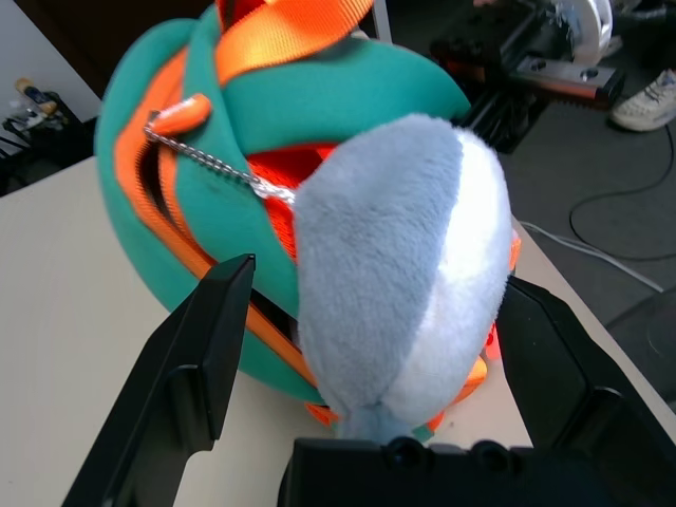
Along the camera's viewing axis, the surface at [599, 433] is 0.079 meters out.
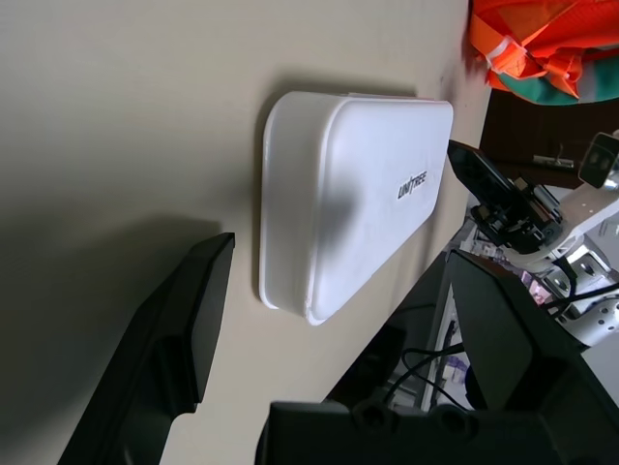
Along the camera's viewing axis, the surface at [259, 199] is 0.140 meters out.
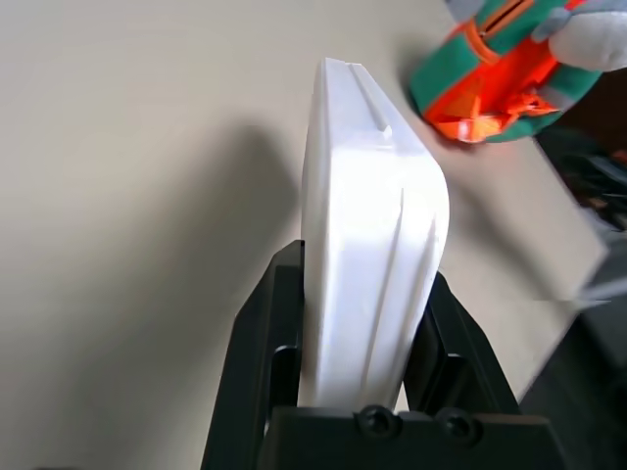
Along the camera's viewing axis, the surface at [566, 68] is 0.387 meters out.
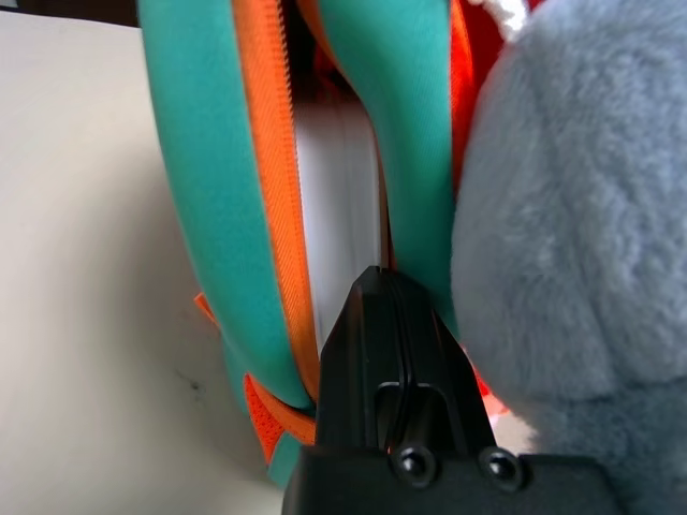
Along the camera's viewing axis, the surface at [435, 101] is 0.097 meters out.
